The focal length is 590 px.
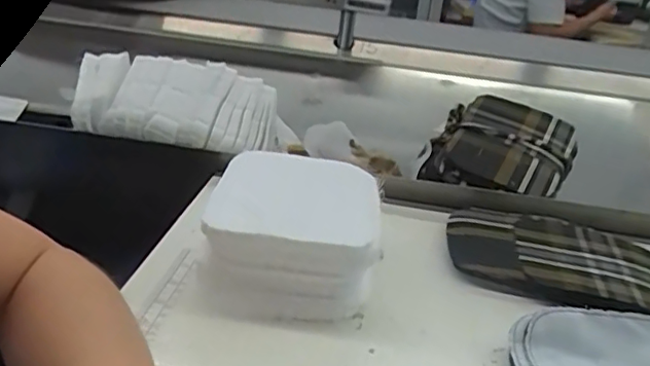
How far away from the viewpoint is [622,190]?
3.705ft

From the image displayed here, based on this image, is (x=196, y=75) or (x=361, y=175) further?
(x=196, y=75)

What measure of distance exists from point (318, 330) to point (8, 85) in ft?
2.420

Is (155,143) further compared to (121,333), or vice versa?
(155,143)

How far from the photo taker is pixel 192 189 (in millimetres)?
637

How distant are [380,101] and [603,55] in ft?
1.609

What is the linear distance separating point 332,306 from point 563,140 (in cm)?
41.8

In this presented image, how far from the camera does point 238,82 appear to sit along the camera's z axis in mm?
710

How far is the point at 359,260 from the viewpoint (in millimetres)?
413

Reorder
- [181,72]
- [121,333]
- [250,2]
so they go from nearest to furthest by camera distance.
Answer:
1. [121,333]
2. [181,72]
3. [250,2]

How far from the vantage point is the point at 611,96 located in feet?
3.452

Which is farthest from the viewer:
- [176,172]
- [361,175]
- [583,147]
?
[583,147]

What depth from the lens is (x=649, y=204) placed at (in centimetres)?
112.5

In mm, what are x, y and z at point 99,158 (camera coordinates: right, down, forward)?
(-248, -27, 654)

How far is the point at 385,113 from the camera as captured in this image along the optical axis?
974 mm

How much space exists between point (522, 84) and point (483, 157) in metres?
0.416

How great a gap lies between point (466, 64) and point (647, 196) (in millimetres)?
427

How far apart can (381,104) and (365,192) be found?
519 millimetres

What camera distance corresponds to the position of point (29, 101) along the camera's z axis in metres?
0.896

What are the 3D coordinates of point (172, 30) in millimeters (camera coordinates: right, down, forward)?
(-276, -276, 1074)

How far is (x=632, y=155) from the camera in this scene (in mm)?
1059

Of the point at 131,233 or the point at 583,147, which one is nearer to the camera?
the point at 131,233

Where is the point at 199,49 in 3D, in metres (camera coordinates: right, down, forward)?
(-0.221, -0.233, 1.040)
